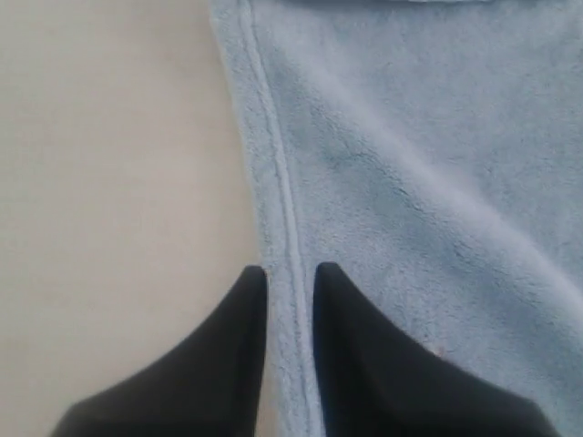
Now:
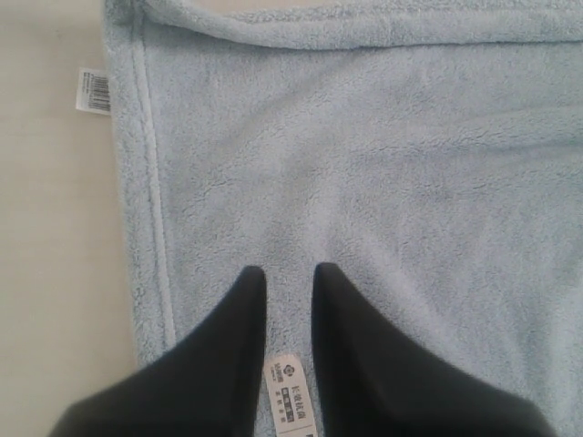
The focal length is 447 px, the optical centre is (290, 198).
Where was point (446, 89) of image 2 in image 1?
out of view
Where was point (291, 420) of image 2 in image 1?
hidden
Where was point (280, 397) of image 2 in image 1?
hidden
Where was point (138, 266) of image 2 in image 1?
[269, 242]
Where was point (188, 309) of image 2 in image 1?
hidden
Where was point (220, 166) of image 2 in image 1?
[354, 136]
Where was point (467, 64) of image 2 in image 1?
out of view
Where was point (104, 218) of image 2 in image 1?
[233, 191]
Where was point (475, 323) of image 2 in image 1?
out of view
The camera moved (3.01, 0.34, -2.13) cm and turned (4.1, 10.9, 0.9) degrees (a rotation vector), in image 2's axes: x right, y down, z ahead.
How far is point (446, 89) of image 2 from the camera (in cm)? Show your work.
Same point in image 1: out of view, so can't triangulate
Depth ≈ 29.7 cm
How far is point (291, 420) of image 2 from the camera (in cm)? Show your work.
Same point in image 1: hidden, so can't triangulate
Depth ≈ 24.4 cm
